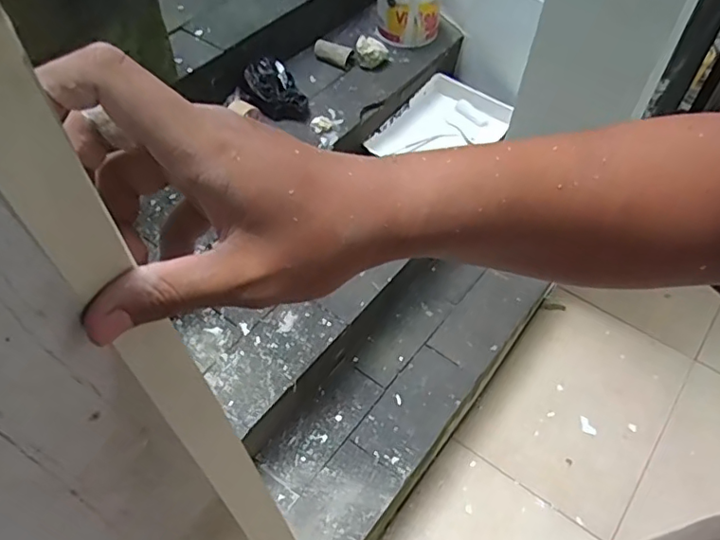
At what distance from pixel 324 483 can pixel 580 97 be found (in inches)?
41.75

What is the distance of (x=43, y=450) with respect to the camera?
23.3 centimetres

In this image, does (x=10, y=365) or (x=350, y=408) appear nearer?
(x=10, y=365)

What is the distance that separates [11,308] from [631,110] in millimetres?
1465

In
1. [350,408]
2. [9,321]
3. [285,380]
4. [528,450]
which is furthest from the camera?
[528,450]

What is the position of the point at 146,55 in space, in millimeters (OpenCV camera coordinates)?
(-408, -410, 1091)

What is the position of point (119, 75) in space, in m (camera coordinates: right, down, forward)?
(-0.083, -0.068, 0.198)

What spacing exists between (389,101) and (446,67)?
0.833 feet

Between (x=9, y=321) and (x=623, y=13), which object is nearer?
(x=9, y=321)

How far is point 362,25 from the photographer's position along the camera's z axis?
1.584m

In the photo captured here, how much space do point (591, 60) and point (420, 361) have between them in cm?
78.3

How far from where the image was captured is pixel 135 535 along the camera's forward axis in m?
0.333

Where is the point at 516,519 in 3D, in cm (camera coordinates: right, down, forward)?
(35.8, 57.0, 129.2)

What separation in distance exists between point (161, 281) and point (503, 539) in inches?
49.80

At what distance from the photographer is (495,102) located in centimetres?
153.4

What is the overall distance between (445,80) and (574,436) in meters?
1.002

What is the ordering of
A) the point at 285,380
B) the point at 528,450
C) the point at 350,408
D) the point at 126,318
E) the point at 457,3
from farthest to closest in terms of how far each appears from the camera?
the point at 457,3 → the point at 528,450 → the point at 350,408 → the point at 285,380 → the point at 126,318

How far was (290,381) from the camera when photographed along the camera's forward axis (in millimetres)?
1126

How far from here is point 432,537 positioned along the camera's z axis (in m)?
1.261

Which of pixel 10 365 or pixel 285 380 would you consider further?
pixel 285 380

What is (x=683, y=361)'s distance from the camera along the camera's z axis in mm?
1527

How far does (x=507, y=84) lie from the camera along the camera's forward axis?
1550mm

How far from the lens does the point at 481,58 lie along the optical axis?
1.596m
